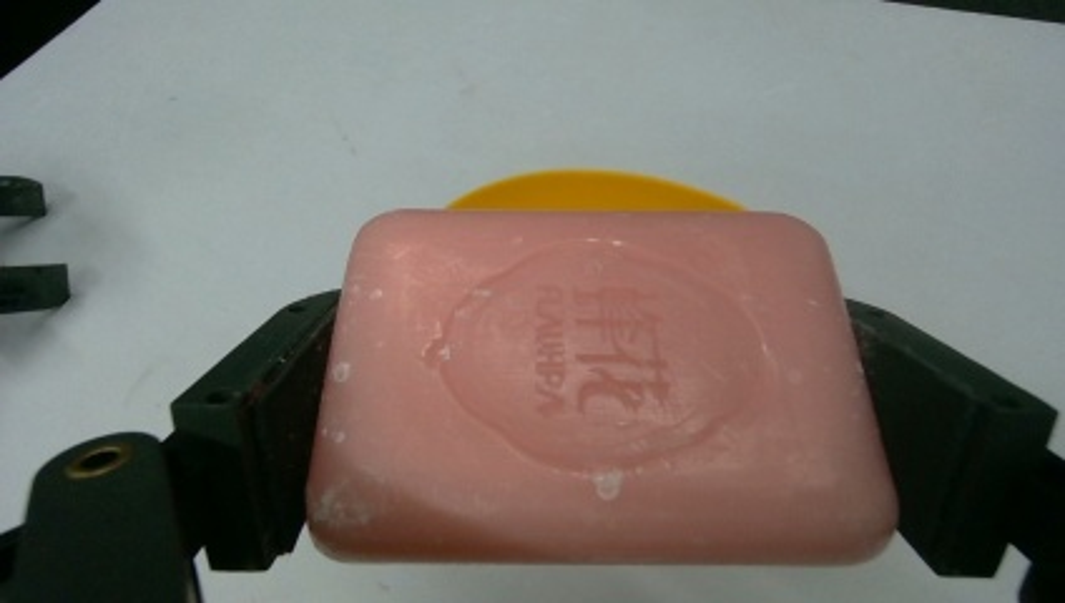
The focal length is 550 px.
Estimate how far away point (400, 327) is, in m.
0.08
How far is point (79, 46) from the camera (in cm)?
41.1
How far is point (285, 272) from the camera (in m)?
0.26
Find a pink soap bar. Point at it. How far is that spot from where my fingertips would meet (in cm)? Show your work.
Where the fingertips would meet: at (574, 333), depth ≈ 11.2 cm
Pink soap bar: at (596, 408), depth ≈ 7.1 cm
Forward = object depth − fingertip depth = 7.1 − 11.2 = -4.1 cm
Right of the fingertips ≈ 0.0 cm
Down from the fingertips ≈ 0.7 cm
Total distance = √(forward² + right² + down²) = √((-4.1)² + 0.0² + 0.7²) = 4.2 cm
